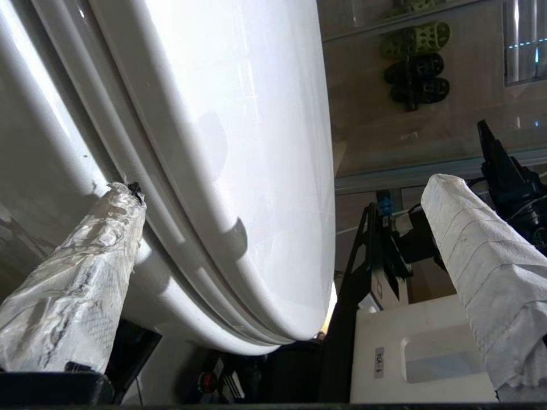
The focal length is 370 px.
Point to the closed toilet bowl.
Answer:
(239,143)

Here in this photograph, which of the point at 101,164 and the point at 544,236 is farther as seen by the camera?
the point at 544,236

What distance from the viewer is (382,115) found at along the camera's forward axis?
1435mm

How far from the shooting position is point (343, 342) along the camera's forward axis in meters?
0.47

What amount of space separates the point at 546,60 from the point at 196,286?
5.109ft

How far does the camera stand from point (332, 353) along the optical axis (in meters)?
0.46

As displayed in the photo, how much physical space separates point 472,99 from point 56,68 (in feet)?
4.96

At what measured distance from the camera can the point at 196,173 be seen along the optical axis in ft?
0.45

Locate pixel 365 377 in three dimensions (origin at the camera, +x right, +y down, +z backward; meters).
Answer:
(0.102, 0.192, -0.414)

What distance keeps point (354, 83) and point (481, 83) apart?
1.423 ft

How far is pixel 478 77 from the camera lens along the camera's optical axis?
4.376 feet

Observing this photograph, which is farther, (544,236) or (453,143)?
(453,143)

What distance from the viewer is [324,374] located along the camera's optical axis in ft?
1.43

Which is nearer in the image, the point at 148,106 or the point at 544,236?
the point at 148,106

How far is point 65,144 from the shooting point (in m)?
0.12

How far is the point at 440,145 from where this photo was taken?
56.72 inches

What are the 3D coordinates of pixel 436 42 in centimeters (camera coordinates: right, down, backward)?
(55.9, -55.8, -130.9)

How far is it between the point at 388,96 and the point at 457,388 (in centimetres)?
120.8
